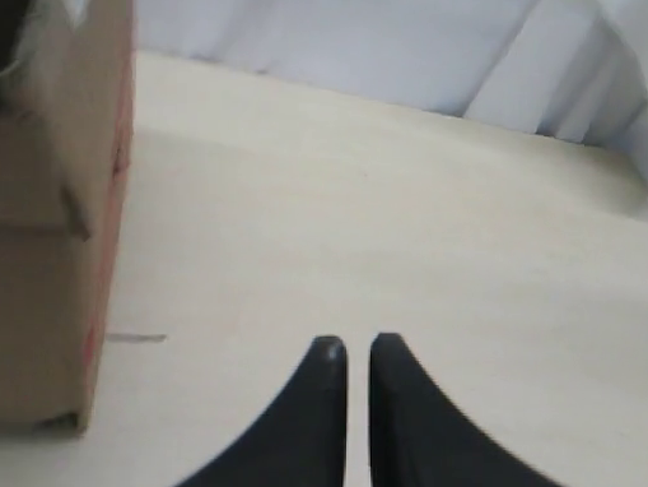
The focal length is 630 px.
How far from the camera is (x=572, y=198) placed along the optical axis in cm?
73.4

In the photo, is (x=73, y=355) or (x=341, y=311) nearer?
(x=73, y=355)

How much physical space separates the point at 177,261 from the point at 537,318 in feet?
1.069

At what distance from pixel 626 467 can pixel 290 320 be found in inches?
11.31

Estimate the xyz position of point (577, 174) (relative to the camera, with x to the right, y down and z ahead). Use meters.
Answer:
(0.315, -0.086, 0.775)

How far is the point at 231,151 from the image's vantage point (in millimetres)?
583

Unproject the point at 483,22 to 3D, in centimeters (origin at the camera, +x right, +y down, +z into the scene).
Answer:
(15.7, -21.8, 61.5)

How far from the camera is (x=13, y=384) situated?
328 millimetres

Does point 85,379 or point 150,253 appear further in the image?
point 150,253

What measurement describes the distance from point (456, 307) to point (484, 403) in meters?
0.091

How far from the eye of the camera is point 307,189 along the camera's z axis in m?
0.584

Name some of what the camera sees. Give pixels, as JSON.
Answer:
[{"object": "brown wall", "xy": [27, 249]}]

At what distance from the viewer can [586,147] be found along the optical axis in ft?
2.701

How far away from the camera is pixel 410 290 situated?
54.2 centimetres

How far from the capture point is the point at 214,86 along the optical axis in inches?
25.21

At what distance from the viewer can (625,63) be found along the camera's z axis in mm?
674

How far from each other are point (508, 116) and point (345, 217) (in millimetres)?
269

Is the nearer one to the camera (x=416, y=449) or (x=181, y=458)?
(x=416, y=449)
